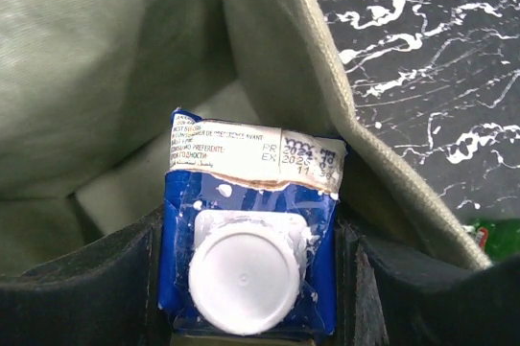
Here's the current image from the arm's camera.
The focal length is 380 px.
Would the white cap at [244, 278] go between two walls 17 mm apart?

No

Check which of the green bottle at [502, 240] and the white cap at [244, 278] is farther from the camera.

The green bottle

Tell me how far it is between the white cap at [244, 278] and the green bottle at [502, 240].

Roughly 326 mm

